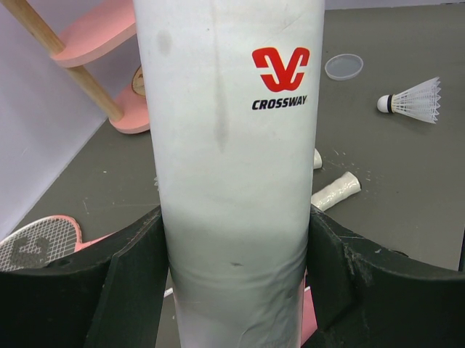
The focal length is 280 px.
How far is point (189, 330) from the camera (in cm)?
12.2
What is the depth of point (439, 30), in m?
0.51
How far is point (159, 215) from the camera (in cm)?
12.5
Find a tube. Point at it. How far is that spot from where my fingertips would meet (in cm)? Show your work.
Where the fingertips would meet: at (238, 211), depth ~ 14.9 cm
Tube: at (232, 145), depth ~ 8.6 cm
Forward = object depth - fingertip depth = 8.6 - 14.9 = -6.3 cm
Right of the fingertips ~ -0.2 cm
Down from the fingertips ~ -2.8 cm
Total distance = sqrt(forward**2 + right**2 + down**2) = sqrt((-6.3)**2 + (-0.2)**2 + (-2.8)**2) = 6.9 cm
